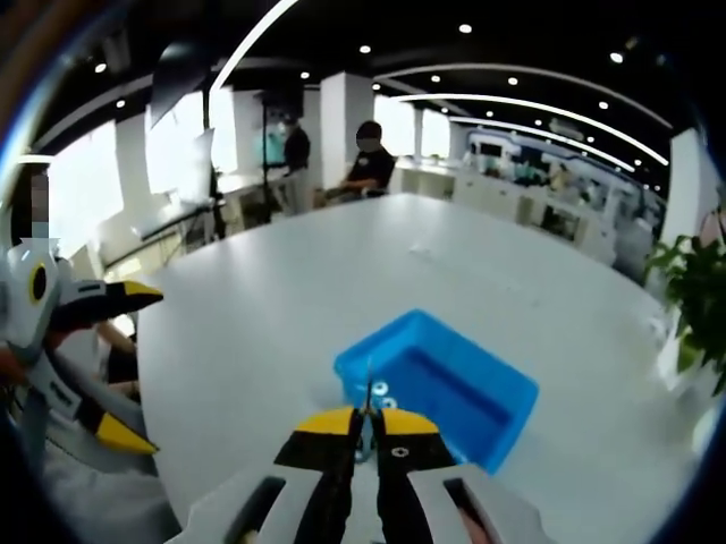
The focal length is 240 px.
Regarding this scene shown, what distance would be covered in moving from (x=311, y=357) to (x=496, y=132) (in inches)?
231.69

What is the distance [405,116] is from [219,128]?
3756 millimetres

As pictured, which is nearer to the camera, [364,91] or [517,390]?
[517,390]

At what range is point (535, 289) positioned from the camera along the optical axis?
0.415m

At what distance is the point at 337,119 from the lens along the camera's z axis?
125.18 inches

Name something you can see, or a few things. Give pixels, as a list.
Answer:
- tweezers (370, 396)

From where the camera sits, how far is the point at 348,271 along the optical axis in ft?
1.519

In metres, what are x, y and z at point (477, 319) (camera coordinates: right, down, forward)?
(0.173, 0.047, 0.346)

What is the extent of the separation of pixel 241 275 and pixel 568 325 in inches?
25.43

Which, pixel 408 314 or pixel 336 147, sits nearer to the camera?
pixel 408 314

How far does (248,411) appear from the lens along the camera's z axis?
213 mm

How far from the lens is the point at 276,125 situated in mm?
1378

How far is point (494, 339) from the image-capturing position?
30.7 centimetres

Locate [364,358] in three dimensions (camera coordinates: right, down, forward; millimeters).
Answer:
(-1, 72, 241)

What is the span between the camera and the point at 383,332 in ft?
0.820

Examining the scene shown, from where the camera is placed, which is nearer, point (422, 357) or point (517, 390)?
point (517, 390)

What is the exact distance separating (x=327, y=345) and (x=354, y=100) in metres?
4.142

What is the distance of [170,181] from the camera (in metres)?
2.004
